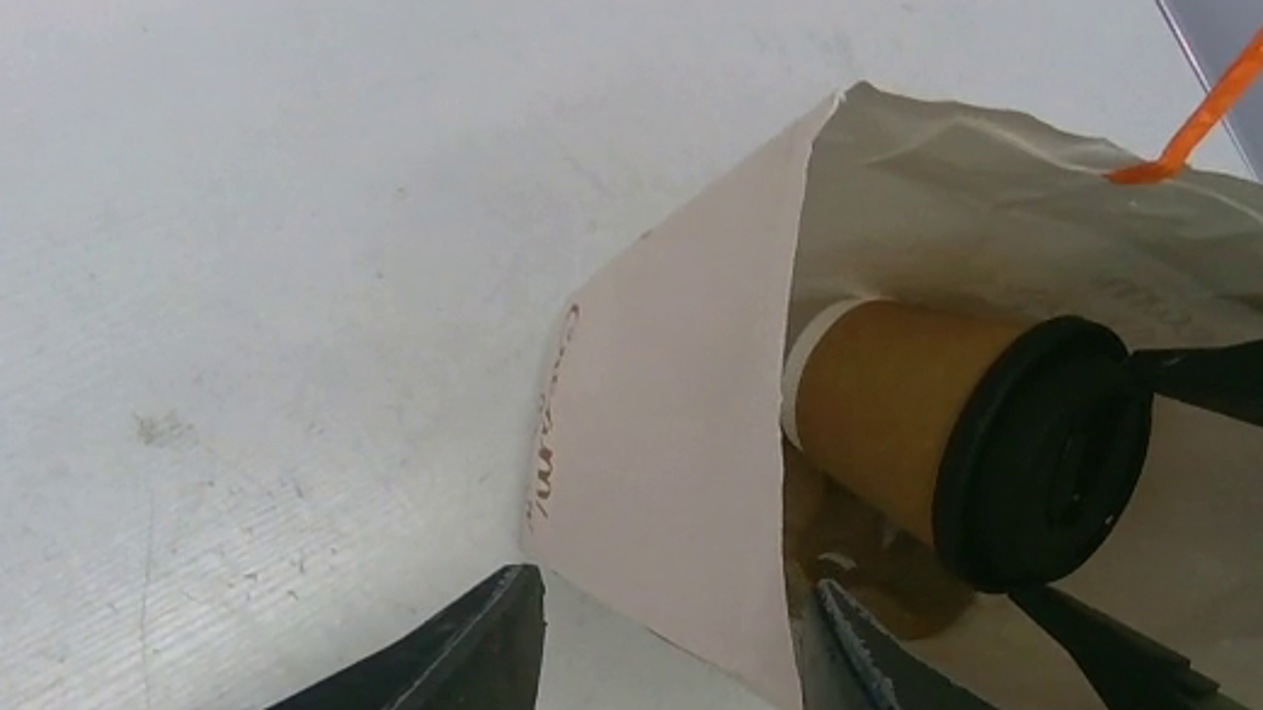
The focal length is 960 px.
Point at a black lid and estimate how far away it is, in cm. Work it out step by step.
Location: (1048, 444)
Endpoints: (967, 581), (1119, 338)
Size in pixels = sqrt((1119 - 967)**2 + (581 - 338)**2) = 287 px
True size ~ 8.4 cm
Depth = focal length * true size / size in pixels = 960 * 8.4 / 287 = 28.1 cm
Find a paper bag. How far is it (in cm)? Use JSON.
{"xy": [951, 207], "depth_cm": 26.3}
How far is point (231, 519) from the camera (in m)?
0.377
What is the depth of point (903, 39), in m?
0.524
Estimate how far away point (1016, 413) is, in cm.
26.9
